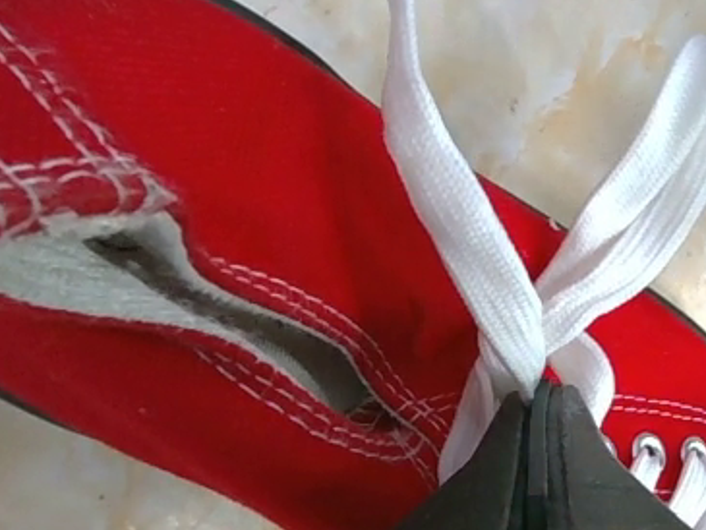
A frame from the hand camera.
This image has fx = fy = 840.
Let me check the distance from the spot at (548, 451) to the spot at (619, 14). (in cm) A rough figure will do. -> roughly 14 centimetres
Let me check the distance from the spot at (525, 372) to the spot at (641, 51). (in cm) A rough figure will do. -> roughly 12 centimetres
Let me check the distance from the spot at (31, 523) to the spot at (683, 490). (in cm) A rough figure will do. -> roughly 13 centimetres
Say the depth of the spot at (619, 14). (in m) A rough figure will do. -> roughly 0.21 metres
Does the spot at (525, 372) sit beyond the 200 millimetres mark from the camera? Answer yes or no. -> no
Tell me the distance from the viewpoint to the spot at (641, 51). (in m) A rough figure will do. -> roughly 0.21 metres
